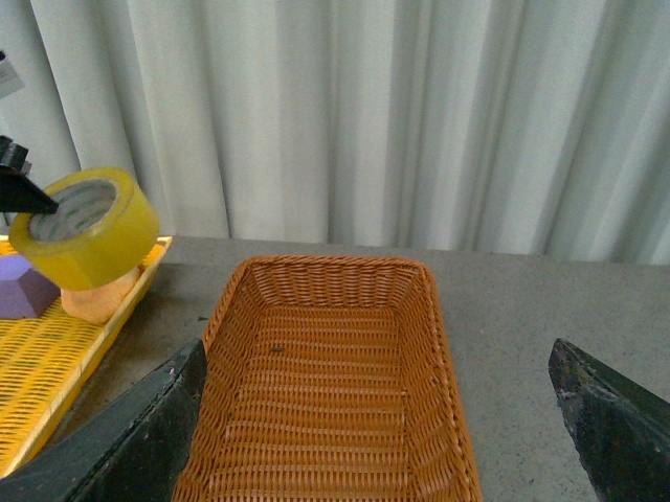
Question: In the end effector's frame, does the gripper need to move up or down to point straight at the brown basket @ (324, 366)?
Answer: down

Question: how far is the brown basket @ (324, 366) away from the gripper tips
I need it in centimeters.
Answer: 36.2 cm

